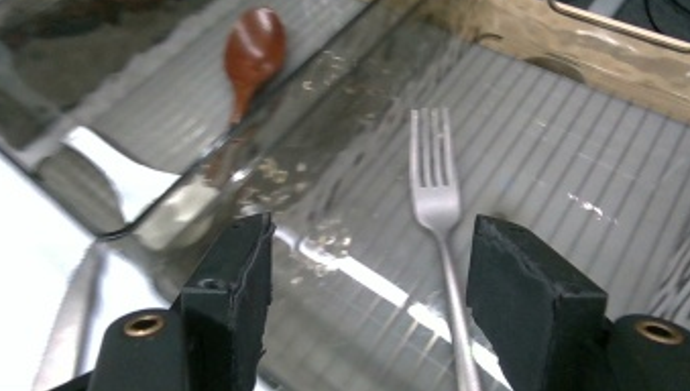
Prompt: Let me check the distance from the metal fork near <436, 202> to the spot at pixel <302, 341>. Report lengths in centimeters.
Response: The distance separating the metal fork near <436, 202> and the spot at pixel <302, 341> is roughly 9.7 centimeters.

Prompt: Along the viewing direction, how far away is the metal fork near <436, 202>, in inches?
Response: The distance between the lens and the metal fork near <436, 202> is 9.1 inches.

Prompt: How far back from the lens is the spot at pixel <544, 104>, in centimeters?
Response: The spot at pixel <544, 104> is at a depth of 26.4 centimeters.

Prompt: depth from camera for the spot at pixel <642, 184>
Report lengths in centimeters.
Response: The estimated depth of the spot at pixel <642, 184> from the camera is 23.2 centimeters.

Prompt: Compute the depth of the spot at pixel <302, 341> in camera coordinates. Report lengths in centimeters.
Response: From where the picture was taken, the spot at pixel <302, 341> is about 19.9 centimeters away.

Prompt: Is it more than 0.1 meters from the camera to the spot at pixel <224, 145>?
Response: Yes.

